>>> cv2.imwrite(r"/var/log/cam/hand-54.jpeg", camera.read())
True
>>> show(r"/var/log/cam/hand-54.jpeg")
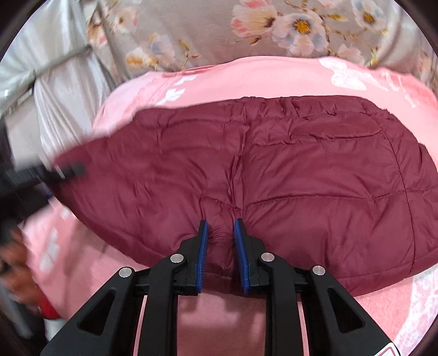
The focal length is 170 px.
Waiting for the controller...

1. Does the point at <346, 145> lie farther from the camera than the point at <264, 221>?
Yep
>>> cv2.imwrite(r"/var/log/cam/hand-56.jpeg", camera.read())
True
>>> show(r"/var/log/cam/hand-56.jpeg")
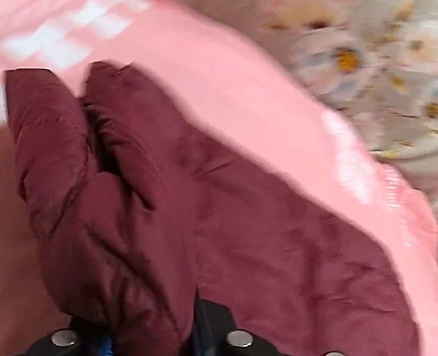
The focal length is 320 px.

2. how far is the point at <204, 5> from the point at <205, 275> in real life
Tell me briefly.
Looks like 0.627 m.
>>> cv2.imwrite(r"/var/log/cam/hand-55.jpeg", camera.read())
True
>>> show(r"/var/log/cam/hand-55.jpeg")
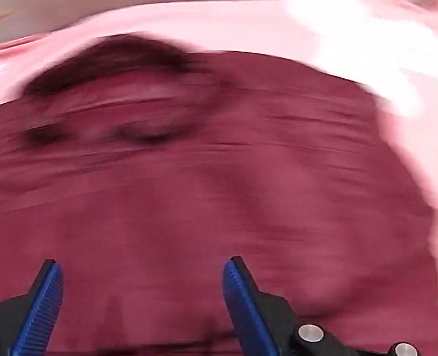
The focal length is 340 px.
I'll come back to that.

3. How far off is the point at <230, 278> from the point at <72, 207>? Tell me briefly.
Straight line: 0.196 m.
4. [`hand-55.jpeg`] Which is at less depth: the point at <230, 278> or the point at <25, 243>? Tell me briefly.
The point at <230, 278>, I think.
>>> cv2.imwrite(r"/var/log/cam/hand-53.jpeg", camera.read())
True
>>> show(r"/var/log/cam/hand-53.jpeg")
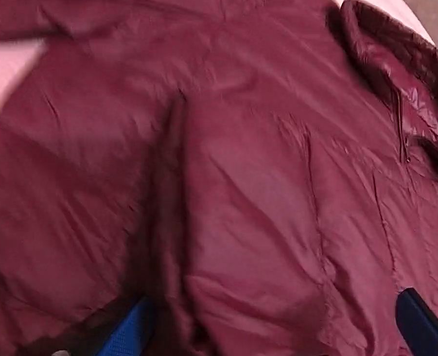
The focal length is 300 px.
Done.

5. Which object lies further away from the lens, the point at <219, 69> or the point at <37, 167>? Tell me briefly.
The point at <219, 69>, by depth.
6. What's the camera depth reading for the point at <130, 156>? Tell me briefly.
Around 0.129 m.
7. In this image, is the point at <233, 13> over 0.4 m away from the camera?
Nope
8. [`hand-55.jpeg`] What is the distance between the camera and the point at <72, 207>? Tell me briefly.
I'd say 0.262 m.
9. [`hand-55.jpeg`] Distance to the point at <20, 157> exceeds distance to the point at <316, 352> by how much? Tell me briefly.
By about 0.246 m.
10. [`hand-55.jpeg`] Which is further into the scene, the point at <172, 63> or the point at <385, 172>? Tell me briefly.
The point at <172, 63> is more distant.
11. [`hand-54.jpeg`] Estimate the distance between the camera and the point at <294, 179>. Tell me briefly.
It's about 0.133 m away.
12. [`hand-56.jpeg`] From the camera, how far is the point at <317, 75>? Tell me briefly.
I'd estimate 0.759 m.
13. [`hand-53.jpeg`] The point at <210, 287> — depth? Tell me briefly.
About 0.093 m from the camera.
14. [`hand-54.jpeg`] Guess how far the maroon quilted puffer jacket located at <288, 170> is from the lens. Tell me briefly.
0.141 m or so.
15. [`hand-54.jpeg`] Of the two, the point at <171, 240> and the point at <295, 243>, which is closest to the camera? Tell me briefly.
the point at <295, 243>
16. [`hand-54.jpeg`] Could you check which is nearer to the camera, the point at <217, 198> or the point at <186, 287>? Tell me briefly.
Should be the point at <186, 287>.
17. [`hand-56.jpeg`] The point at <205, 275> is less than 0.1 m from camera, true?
Nope
